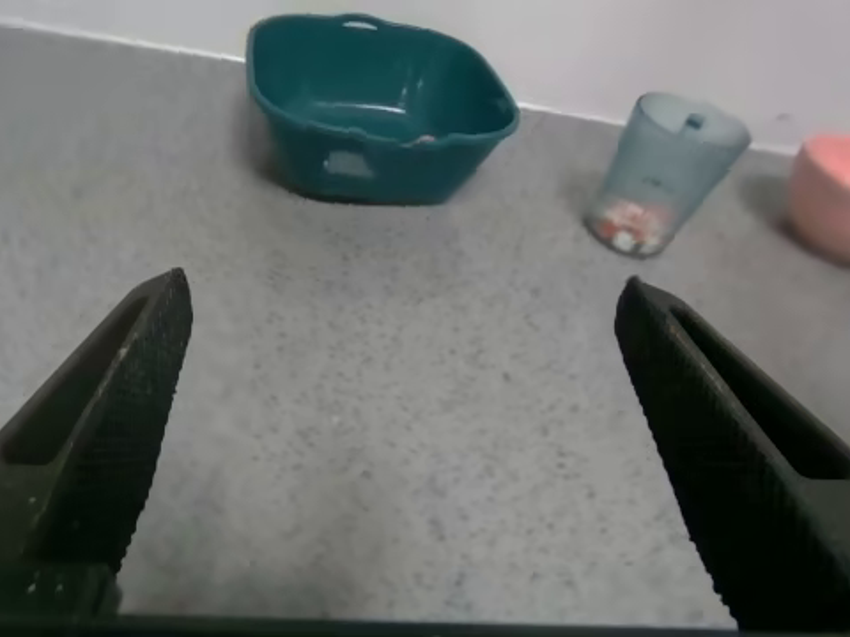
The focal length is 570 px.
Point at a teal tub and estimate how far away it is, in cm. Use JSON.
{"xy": [385, 99], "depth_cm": 56.4}
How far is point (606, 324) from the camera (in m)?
0.410
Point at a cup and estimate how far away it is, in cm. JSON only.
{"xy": [684, 140], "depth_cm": 42.3}
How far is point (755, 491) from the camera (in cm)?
7.9
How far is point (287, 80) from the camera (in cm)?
52.6
